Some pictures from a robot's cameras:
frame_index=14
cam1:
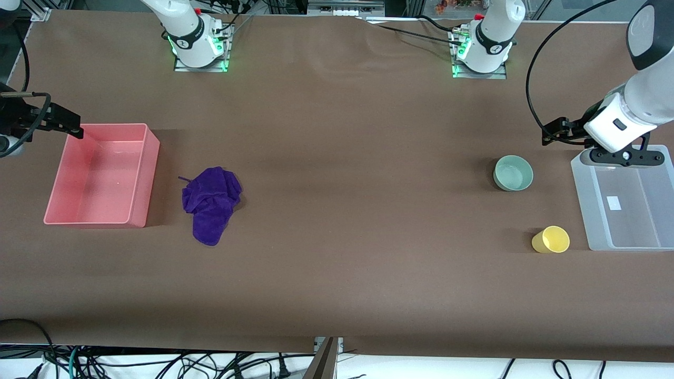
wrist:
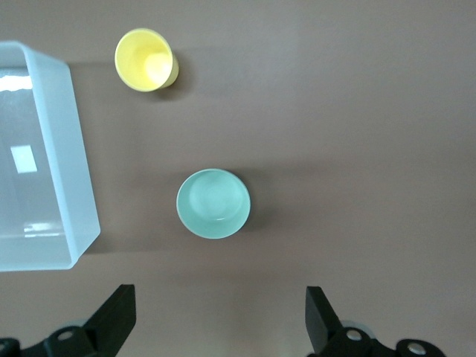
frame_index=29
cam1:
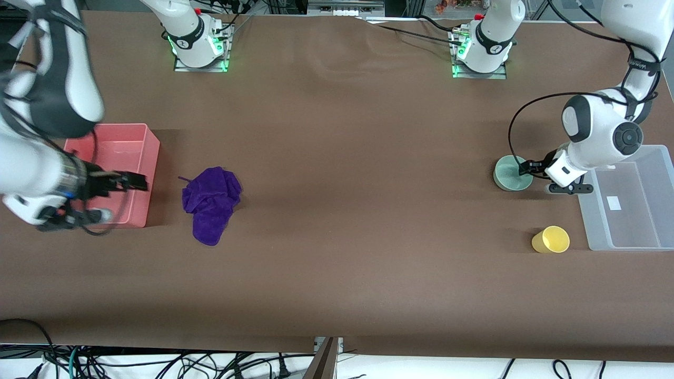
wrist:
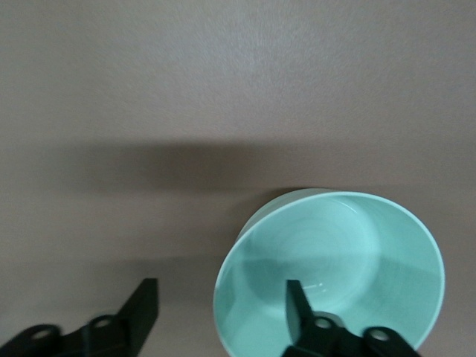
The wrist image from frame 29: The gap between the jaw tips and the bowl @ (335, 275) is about 3.3 inches.
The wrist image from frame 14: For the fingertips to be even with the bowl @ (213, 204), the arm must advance 14.0 inches.
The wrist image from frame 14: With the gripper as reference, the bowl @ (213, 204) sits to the left.
